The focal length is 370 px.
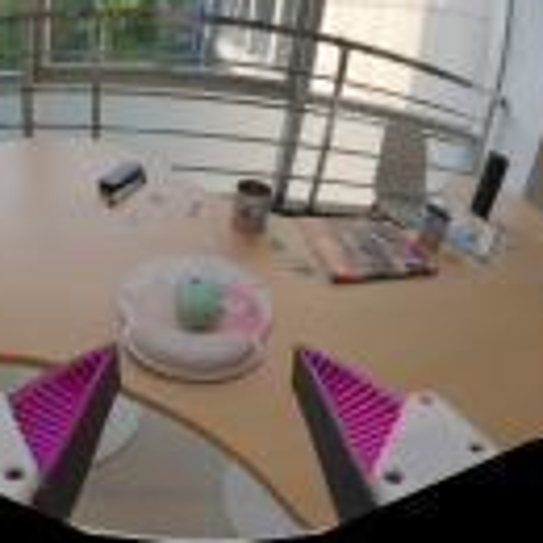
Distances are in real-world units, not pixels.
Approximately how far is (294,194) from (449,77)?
4.298ft

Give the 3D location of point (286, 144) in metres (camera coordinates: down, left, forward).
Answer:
(-0.731, -0.100, 2.036)

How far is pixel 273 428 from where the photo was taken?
402 mm

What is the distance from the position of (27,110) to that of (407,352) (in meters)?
2.106

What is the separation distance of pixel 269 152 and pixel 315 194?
0.380m

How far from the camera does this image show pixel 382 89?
1903mm

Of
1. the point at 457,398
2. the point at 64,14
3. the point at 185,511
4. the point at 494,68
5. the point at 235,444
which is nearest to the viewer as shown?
the point at 235,444

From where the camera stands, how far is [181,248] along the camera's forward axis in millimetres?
629

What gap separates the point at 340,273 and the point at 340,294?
0.048 meters

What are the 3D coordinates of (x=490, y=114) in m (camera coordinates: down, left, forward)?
(-1.049, -1.706, 2.167)

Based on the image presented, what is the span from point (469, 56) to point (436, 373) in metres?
2.632

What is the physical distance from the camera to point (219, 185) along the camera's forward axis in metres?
2.144

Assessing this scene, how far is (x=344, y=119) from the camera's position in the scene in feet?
6.547

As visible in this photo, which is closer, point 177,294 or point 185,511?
point 177,294

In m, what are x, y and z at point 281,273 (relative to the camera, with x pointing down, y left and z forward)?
(0.004, -0.019, 0.635)

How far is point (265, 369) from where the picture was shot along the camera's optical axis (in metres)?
0.467

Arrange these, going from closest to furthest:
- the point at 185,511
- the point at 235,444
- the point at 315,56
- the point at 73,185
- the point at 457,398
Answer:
the point at 235,444, the point at 457,398, the point at 73,185, the point at 185,511, the point at 315,56

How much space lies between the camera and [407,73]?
1.924m

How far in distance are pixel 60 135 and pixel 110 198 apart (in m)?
1.475

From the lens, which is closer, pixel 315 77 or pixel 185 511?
pixel 185 511

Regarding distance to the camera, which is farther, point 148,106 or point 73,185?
point 148,106

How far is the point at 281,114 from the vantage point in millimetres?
1963

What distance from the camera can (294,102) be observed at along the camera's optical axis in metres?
1.909
